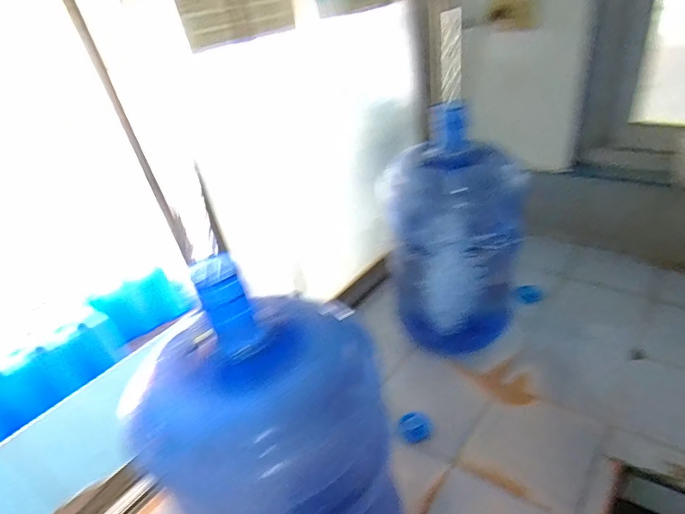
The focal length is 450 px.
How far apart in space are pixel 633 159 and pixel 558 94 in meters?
0.23

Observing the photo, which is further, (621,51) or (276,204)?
(276,204)

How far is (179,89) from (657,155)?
125.3 cm

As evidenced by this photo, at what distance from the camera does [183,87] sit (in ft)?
4.43

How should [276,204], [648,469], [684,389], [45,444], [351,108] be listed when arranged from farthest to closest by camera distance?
[276,204] > [351,108] > [45,444] > [684,389] > [648,469]

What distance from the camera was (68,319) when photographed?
8.223ft

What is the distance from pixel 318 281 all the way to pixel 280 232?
7.69 inches

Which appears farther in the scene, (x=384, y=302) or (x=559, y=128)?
(x=559, y=128)

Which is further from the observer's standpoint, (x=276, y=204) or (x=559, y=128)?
(x=276, y=204)

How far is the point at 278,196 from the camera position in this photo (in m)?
1.43

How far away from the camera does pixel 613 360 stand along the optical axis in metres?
0.86

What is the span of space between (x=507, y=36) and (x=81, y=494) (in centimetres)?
126.7

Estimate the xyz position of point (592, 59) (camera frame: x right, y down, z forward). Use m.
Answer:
(0.549, -0.428, 0.963)

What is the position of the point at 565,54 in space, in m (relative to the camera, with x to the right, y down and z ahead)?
(0.508, -0.455, 1.006)

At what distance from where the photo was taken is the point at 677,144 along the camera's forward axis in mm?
963

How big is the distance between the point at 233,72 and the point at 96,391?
0.88 metres

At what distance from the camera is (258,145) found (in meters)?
1.39

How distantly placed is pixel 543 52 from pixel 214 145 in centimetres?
92.8

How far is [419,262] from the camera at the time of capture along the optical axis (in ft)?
2.70

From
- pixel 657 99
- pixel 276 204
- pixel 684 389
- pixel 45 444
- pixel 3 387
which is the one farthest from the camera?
pixel 3 387

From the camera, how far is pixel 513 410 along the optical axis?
73.8 centimetres

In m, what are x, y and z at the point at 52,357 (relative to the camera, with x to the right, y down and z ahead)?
(-1.456, 0.531, 2.429)

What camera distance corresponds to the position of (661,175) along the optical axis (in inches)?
36.97
